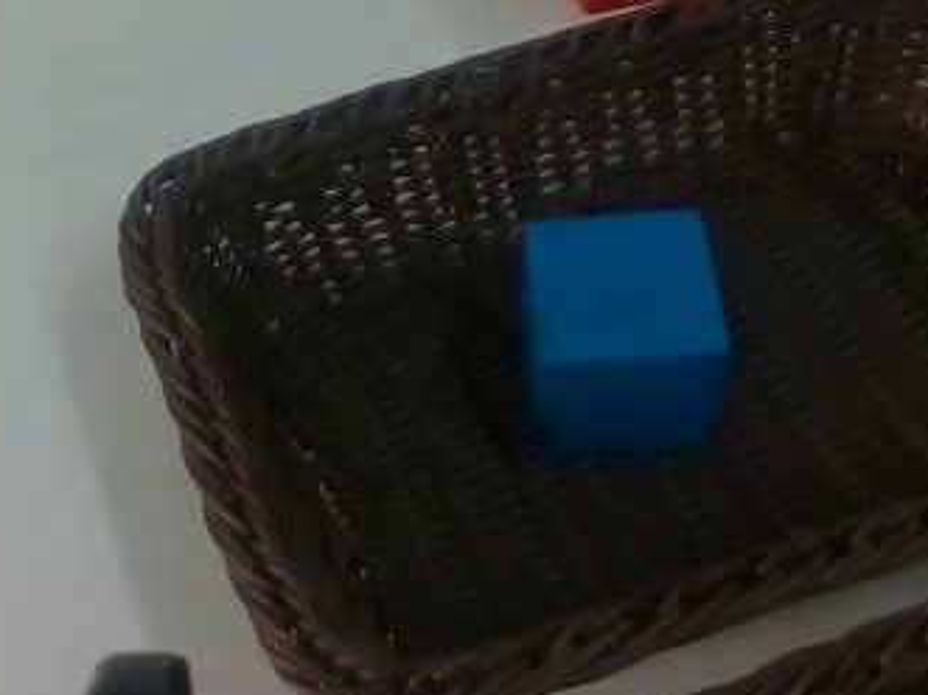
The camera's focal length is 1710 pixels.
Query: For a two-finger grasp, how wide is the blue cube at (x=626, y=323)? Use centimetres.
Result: Something like 5.2 cm.
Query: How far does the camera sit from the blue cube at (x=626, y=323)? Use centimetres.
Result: It's roughly 46.4 cm from the lens.
